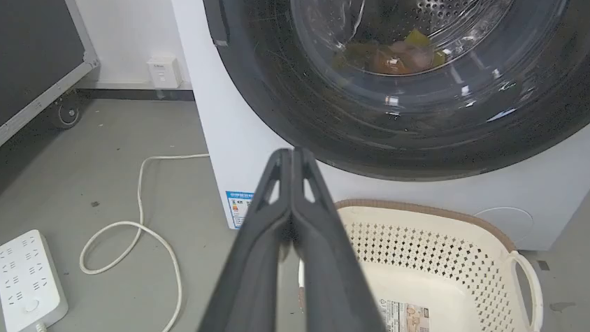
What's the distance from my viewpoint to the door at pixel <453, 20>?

Roughly 411 millimetres.

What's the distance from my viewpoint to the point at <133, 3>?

Roughly 993 millimetres.

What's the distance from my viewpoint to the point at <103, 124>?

Roughly 1128 millimetres.

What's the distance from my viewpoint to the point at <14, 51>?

Roughly 831 millimetres.

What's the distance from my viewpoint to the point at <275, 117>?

Roughly 467 millimetres.

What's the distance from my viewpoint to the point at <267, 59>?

Roughly 423 millimetres.

